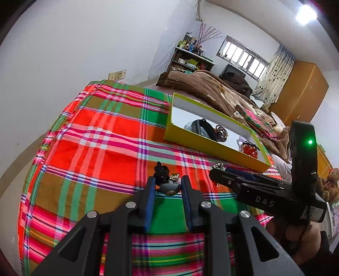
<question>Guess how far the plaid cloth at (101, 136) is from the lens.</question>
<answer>Approximately 17.0 cm.</answer>
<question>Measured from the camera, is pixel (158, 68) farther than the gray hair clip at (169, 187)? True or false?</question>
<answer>true</answer>
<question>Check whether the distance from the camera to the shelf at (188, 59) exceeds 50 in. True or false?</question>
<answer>true</answer>
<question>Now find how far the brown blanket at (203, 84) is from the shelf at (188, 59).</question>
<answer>I get 194.0 cm.</answer>
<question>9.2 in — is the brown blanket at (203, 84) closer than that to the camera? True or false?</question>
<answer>false</answer>
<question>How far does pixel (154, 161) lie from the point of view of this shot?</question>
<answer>Its depth is about 17.8 cm.</answer>
